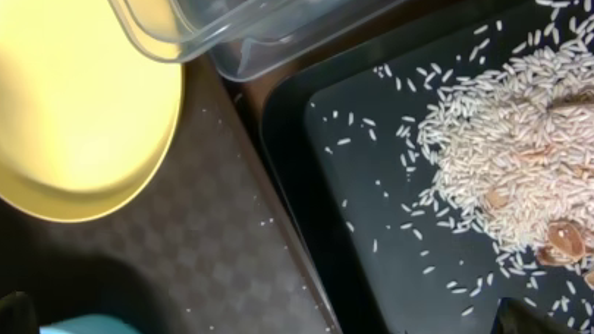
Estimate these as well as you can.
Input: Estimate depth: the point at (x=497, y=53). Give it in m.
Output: 0.222
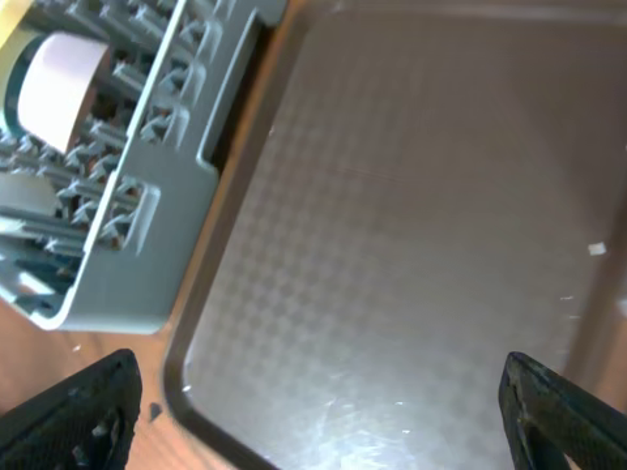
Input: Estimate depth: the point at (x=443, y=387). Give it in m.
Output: 0.282
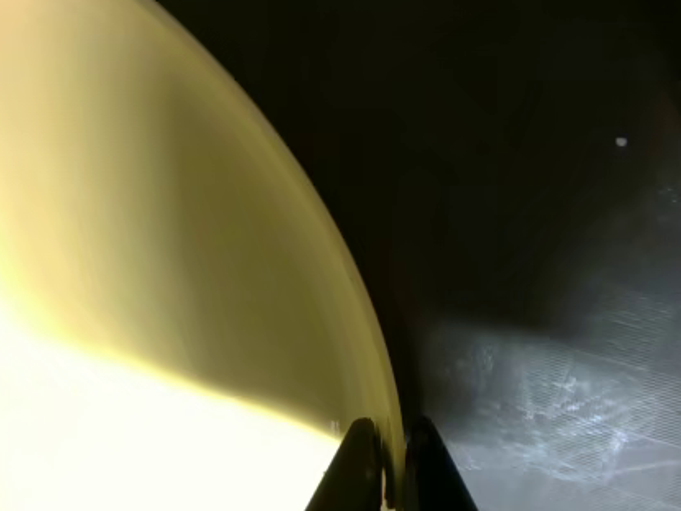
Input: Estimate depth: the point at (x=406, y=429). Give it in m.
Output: 0.097
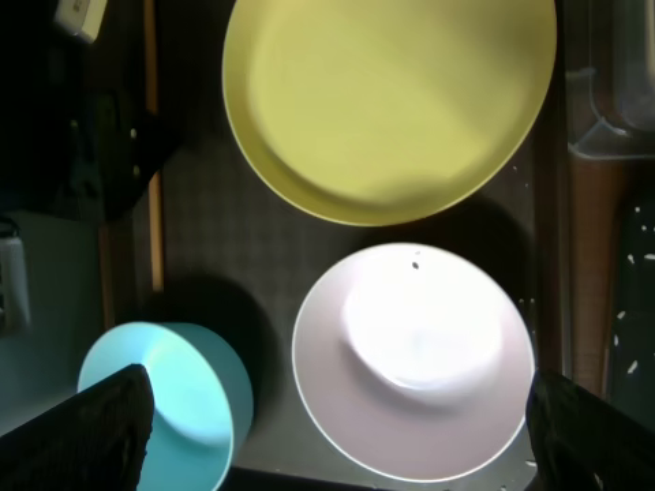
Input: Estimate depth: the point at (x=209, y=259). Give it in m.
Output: 0.307
